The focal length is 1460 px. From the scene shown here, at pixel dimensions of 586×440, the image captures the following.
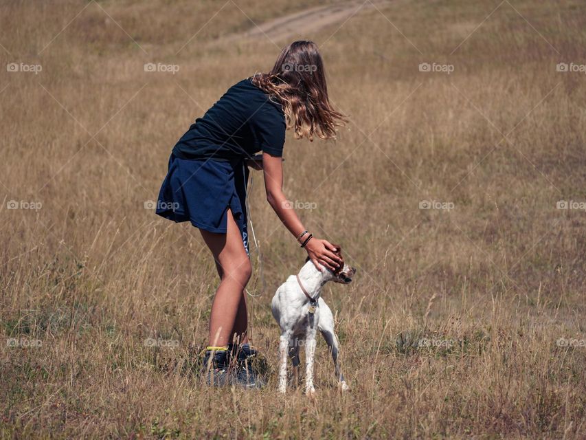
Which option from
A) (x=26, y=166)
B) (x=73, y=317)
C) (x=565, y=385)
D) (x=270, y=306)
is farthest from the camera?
(x=26, y=166)

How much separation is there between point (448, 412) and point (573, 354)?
78.2 inches

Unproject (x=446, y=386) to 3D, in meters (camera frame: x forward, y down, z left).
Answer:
(8.32, 0.95, -0.88)

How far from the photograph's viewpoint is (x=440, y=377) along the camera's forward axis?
8.74 metres

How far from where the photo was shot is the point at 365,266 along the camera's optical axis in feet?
46.9

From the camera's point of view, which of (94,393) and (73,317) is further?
(73,317)

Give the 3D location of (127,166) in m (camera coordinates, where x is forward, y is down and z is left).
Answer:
(18.85, -0.69, 2.14)

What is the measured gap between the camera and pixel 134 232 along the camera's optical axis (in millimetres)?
13548

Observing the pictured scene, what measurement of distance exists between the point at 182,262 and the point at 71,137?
24.3 feet

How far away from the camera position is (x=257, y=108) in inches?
311

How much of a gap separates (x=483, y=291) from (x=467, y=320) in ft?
8.32

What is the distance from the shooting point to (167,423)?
23.7 ft

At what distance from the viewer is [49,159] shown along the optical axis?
60.4 feet

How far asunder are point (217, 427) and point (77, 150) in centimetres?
1271

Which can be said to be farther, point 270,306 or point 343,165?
point 343,165

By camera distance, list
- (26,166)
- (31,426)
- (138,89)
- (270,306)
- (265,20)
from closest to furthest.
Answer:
(31,426), (270,306), (26,166), (138,89), (265,20)

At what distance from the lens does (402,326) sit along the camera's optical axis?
10.3 m

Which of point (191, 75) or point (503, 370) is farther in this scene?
point (191, 75)

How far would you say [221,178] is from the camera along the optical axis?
26.8 ft

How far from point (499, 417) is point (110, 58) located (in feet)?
88.4

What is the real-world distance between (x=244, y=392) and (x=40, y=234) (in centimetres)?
594

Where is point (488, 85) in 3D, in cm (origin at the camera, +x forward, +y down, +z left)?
(2331, -215, -312)

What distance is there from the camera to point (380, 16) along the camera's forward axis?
49171 mm
